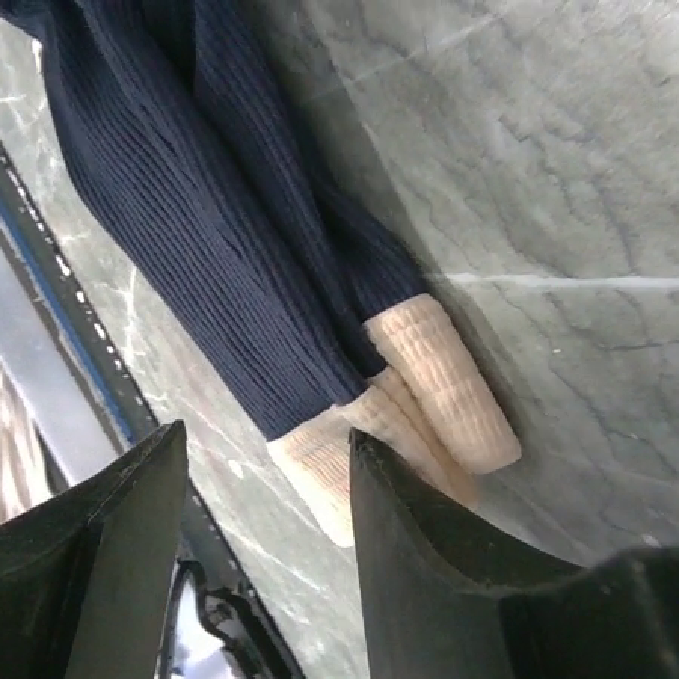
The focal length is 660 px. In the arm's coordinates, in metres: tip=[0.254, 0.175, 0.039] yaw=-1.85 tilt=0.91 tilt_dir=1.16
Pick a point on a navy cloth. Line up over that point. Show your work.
Navy cloth: at (266, 257)
Spot straight below the gripper: (273, 435)
Error right in the picture ≈ -0.007 m
Error up in the picture ≈ 0.043 m
Picture right, in the arm's axes = (cos(yaw), sin(yaw)) = (cos(-1.85), sin(-1.85)) = (-0.276, -0.961)
Picture up, in the arm's axes = (-sin(yaw), cos(yaw)) = (0.961, -0.276)
Move = error right * picture right + error up * picture up = -0.007 * (-0.276, -0.961) + 0.043 * (0.961, -0.276) = (0.043, -0.005) m
Goal = tip + move = (0.254, 0.175) + (0.043, -0.005) = (0.297, 0.170) m
Length of the move = sqrt(0.043^2 + (-0.005)^2) = 0.043 m
Already lined up (within 0.02 m)? 0.043 >= 0.02, so no
